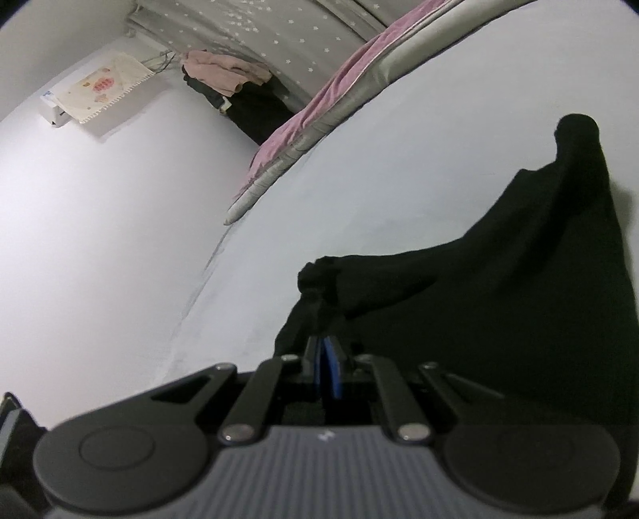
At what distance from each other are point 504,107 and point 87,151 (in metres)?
2.332

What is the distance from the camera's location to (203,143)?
203.8cm

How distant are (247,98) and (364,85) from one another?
1.780 meters

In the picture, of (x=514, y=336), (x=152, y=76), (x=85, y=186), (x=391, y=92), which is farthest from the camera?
(x=152, y=76)

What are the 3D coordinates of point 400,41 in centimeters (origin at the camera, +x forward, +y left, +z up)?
(52.0, -17.9, 54.7)

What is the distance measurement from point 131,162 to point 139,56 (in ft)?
4.066

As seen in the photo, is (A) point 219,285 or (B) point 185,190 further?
(B) point 185,190

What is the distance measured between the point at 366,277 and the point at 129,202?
1.969 meters

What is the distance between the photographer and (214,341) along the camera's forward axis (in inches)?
19.87

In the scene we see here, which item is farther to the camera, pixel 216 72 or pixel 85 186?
pixel 216 72

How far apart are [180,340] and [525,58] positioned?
1.017 meters

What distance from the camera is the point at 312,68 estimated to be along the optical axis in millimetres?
1868

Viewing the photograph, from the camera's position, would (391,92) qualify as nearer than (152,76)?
Yes

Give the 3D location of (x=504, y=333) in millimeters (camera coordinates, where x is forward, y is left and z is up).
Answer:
(120, -86, -29)

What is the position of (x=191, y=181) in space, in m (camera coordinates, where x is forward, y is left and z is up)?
(1.906, 0.961, 0.659)

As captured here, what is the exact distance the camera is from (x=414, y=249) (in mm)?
218

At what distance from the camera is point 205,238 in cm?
186.5

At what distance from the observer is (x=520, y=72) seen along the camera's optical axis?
0.726ft

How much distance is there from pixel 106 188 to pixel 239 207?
115.2cm

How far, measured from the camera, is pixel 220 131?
215.8 centimetres

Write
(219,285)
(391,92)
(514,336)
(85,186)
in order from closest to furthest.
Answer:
(514,336)
(391,92)
(219,285)
(85,186)

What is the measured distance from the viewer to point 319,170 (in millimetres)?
624

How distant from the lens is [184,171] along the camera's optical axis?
74.37 inches
